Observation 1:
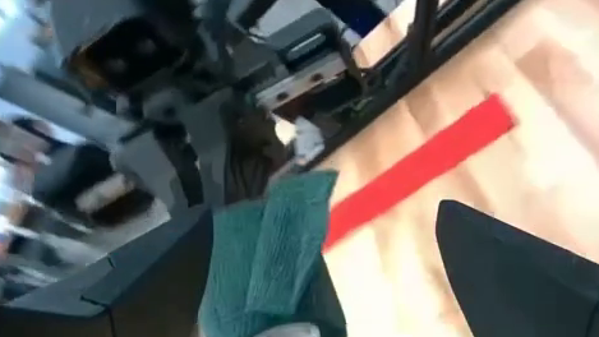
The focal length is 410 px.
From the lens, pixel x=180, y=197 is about 19 cm away.
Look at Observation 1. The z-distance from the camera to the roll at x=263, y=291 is 14 cm.
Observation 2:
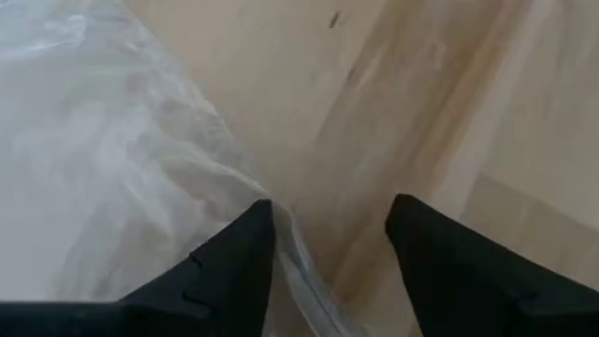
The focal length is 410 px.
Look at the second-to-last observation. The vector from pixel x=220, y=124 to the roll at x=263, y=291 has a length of 8 cm.
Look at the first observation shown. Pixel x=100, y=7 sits 18 cm from the camera.
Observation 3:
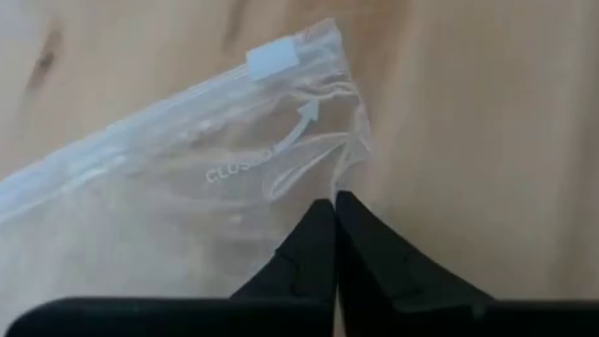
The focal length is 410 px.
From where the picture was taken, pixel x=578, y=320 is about 4 cm away.
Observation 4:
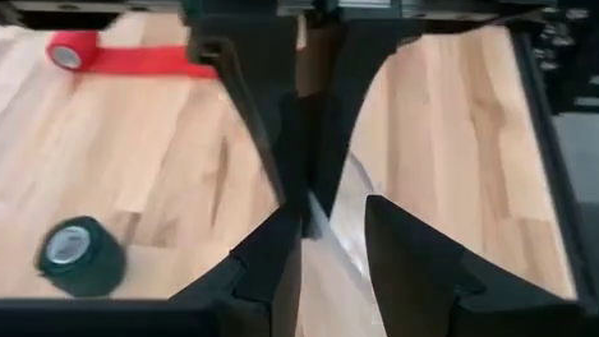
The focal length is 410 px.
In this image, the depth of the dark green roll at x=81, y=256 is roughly 31 cm.
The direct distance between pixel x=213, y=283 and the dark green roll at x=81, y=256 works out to 29 cm.
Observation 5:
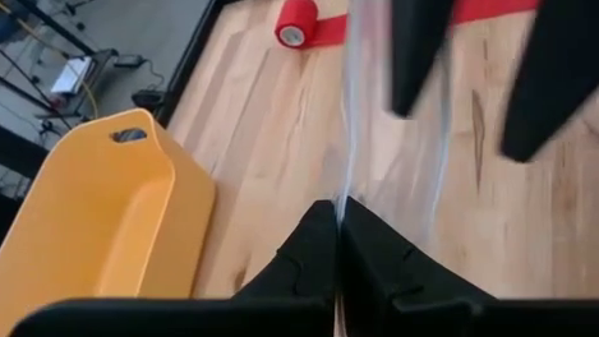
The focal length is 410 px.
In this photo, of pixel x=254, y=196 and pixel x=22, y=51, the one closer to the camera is pixel x=254, y=196.
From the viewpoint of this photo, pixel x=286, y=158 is 45 cm away.
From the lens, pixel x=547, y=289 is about 27 cm away.
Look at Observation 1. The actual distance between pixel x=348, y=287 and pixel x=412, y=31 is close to 31 cm.
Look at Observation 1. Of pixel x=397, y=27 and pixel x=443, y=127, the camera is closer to pixel x=443, y=127.
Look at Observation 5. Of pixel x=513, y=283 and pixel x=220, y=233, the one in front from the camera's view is pixel x=513, y=283.
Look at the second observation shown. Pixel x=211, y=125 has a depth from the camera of 11 cm.
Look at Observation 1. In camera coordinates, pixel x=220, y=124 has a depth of 19 cm.
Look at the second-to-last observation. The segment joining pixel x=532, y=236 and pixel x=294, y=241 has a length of 33 cm.
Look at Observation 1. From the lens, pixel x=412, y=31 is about 49 cm away.
